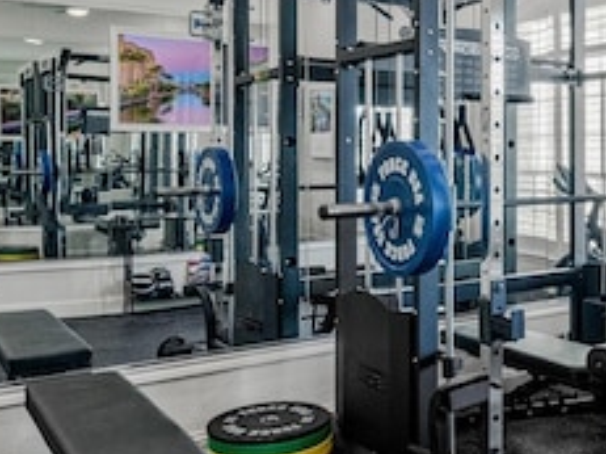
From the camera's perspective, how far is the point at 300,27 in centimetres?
360

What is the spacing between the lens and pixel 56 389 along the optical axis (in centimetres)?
257

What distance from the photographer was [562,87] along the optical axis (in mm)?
4679

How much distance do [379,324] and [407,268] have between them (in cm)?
42

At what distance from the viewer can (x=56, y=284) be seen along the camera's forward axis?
324cm

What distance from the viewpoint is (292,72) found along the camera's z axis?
3.54 m

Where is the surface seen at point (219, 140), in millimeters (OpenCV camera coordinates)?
(-328, -379, 3571)

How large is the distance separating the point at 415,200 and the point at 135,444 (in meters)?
0.99

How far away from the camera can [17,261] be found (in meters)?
3.18

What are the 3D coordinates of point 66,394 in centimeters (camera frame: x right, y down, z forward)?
(-62, 46, 251)

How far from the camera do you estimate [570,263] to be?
3.99m

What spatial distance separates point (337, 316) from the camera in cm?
311

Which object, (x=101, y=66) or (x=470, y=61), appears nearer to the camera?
(x=101, y=66)

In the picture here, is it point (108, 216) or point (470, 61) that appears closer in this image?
point (108, 216)

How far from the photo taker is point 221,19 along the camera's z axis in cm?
344

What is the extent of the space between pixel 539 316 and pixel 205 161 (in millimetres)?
1977

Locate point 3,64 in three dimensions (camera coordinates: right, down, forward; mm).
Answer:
(-987, -576, 3054)

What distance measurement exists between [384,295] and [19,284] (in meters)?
1.30

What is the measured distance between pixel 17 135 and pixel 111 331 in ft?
2.62

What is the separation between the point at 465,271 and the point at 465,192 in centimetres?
73
